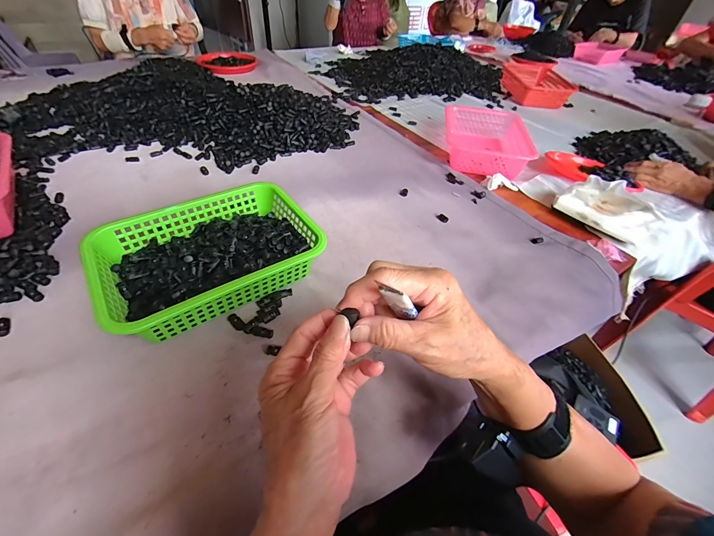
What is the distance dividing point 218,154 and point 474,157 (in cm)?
64.6

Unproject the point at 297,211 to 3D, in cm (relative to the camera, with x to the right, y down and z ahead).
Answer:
(-9.9, -9.3, 53.3)

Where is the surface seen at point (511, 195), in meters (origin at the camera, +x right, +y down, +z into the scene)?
(0.372, -0.176, 0.775)

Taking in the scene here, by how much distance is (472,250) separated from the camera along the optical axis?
1.964ft

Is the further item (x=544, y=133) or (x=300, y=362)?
(x=544, y=133)

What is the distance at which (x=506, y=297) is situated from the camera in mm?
523

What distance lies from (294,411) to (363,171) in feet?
2.272

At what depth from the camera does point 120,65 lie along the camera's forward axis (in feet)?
4.930

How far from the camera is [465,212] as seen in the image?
2.299 feet

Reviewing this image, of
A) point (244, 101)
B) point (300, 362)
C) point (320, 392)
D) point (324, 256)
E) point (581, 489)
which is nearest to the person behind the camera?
point (320, 392)

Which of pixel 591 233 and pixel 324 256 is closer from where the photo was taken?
pixel 324 256

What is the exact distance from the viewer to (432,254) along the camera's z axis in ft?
1.917

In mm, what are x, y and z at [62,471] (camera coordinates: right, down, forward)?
(-297, 206, 324)

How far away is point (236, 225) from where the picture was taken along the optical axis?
51.6 centimetres

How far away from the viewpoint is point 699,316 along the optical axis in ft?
2.910

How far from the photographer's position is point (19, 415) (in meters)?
0.356

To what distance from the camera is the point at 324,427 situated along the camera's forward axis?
19.2 centimetres

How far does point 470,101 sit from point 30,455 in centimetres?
158.8

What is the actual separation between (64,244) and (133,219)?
6.94 inches

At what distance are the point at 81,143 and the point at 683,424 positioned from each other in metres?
2.141

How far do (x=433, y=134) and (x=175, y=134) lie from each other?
771mm

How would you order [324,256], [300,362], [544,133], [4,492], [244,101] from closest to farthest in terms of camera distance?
[300,362], [4,492], [324,256], [244,101], [544,133]

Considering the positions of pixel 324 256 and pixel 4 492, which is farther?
pixel 324 256
